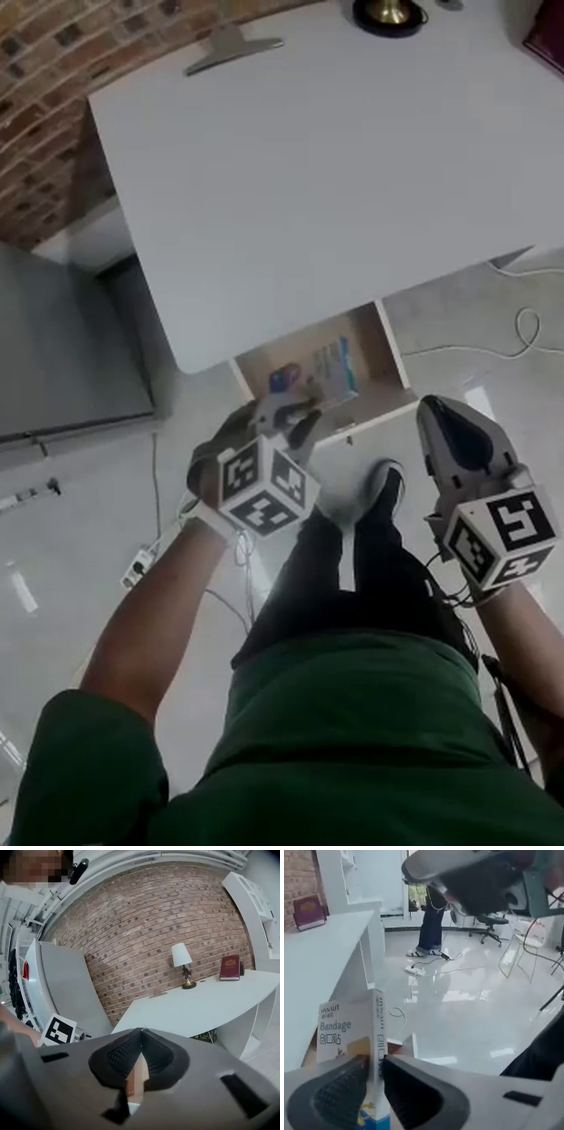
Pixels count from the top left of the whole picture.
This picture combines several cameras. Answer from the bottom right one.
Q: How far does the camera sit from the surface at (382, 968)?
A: 158.9 cm
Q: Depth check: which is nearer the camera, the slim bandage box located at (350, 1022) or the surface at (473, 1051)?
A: the slim bandage box located at (350, 1022)
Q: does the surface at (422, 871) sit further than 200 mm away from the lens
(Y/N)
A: N
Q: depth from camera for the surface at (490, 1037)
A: 110.3 cm
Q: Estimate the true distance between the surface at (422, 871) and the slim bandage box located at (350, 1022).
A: 15.2 cm
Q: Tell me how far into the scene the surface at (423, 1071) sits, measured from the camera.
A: 8.1 cm
